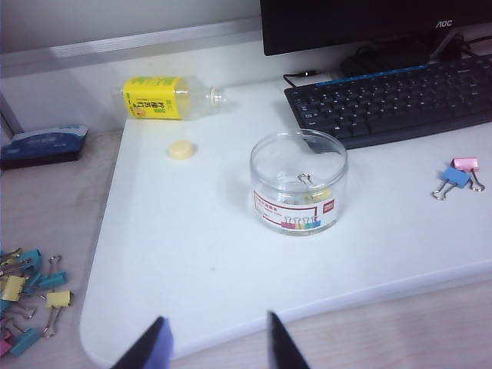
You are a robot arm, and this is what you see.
Query: In the photo, does the yellow cap located at (180, 149) appear to the left of the hand?
[a] No [b] Yes
Result: b
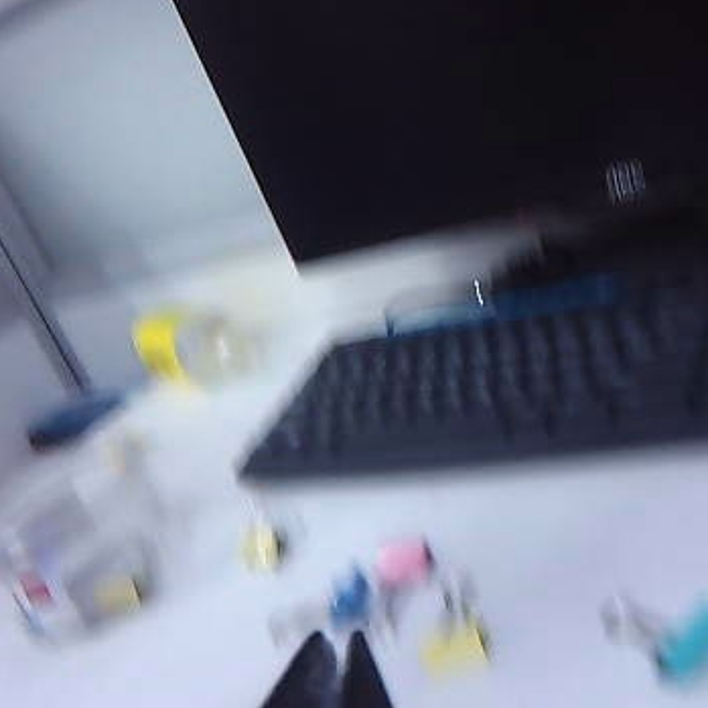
Query: In the photo, does the yellow clip located at (461, 648) appear to the left of the hand?
[a] Yes [b] No
Result: b
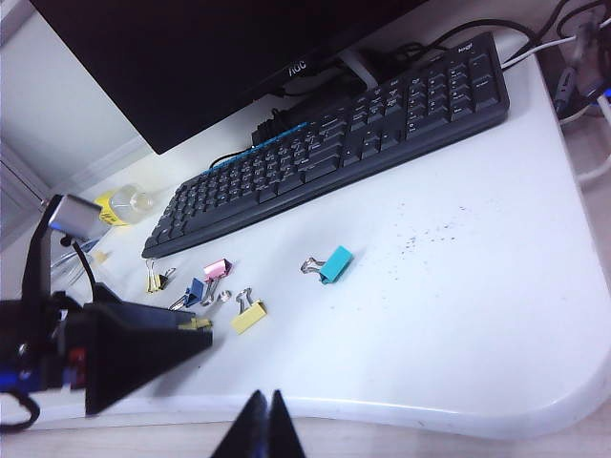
Query: In the photo, does the blue clip located at (329, 271) appear to the left of the hand?
[a] Yes [b] No
Result: b
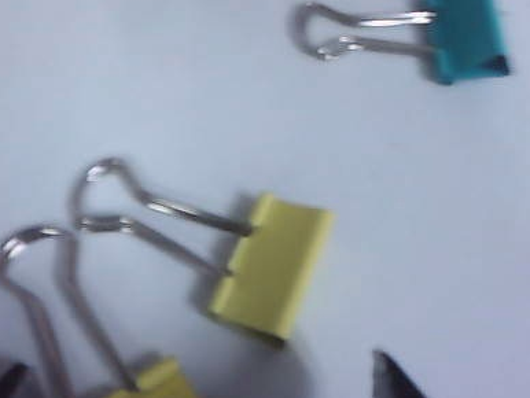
Query: In the photo, does the blue clip located at (463, 48) appear to the left of the hand?
[a] No [b] Yes
Result: a
